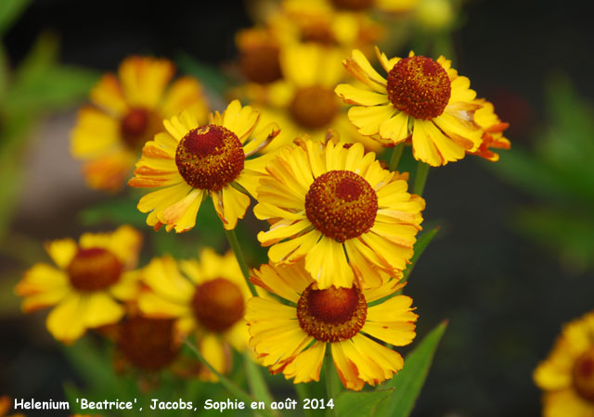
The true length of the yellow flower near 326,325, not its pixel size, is 1.8 inches.
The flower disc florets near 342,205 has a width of 0.8 inches.
